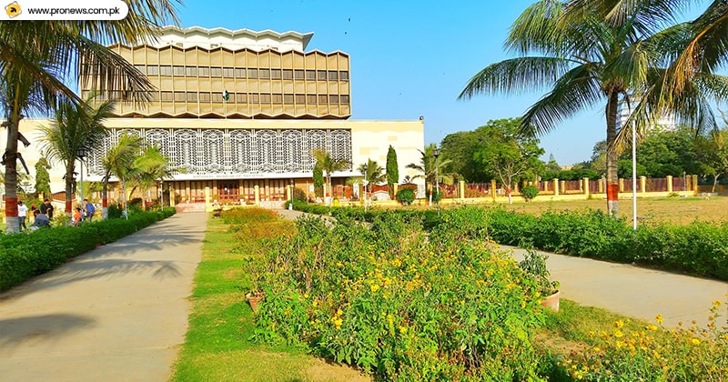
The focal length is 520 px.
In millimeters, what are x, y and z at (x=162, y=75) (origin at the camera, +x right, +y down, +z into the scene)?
(-21554, -12407, 55719)

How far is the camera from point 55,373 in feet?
13.6

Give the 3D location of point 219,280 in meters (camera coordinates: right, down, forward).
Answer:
(-2.35, 1.46, 8.48)

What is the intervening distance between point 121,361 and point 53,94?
5.48m

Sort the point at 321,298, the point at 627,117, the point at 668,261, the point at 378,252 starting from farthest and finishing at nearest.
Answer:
the point at 627,117
the point at 668,261
the point at 378,252
the point at 321,298

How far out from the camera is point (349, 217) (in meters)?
10.0

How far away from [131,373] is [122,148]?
19822 millimetres

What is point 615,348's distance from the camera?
292 cm

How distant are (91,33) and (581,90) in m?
10.1

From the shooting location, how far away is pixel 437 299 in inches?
154

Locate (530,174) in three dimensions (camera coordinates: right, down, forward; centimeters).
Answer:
(1468, -149, 4606)

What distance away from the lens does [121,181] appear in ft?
79.8

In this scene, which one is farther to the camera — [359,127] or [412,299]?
[359,127]

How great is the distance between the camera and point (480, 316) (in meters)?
3.63

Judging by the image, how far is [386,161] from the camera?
52844 mm

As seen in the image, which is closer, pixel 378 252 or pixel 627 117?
pixel 378 252

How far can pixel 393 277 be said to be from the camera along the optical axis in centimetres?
456

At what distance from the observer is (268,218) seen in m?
20.7

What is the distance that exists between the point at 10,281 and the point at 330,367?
633 cm

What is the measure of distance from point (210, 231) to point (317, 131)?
33.5m

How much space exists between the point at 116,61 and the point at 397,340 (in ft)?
22.3

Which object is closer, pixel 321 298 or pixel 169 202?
pixel 321 298

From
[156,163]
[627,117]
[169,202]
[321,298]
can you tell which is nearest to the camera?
[321,298]
